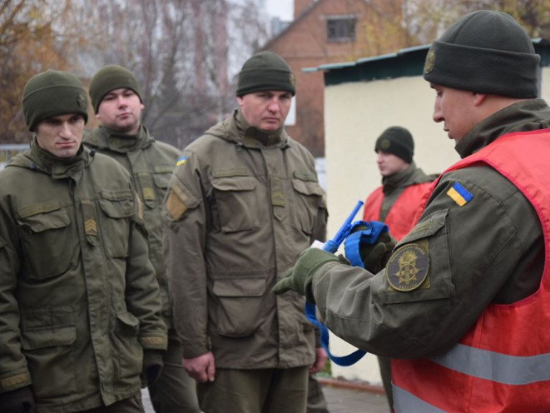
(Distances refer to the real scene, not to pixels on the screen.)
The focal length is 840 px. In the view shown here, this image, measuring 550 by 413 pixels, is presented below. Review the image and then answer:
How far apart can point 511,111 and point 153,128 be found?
95.8 ft

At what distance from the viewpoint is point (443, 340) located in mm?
2361

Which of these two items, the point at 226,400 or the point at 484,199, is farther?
the point at 226,400

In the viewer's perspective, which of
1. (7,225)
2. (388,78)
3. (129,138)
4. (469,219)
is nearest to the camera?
(469,219)

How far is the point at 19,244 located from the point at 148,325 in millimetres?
799

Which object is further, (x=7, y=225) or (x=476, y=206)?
(x=7, y=225)

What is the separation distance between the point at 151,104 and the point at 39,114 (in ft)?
77.9

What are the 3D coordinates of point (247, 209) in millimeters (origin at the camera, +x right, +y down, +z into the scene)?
(-144, 15, 4423)

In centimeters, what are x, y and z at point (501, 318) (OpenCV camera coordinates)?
(62, 31, 231)

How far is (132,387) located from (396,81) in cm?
416

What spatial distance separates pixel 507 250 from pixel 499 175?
0.22m

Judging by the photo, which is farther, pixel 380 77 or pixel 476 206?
pixel 380 77

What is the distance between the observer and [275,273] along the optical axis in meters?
4.44

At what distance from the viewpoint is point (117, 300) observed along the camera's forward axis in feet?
13.3

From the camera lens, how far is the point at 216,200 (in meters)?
4.44

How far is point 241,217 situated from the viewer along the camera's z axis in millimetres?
4412

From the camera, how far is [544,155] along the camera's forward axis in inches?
93.5

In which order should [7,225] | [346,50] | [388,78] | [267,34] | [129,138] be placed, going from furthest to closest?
[267,34] > [346,50] > [388,78] > [129,138] > [7,225]

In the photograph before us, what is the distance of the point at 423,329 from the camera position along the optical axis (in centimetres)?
233

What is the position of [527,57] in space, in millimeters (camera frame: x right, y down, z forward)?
(749, -444, 2503)

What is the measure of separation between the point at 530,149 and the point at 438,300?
0.51m

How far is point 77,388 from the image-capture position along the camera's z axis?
3.85 m

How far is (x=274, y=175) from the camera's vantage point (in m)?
4.57
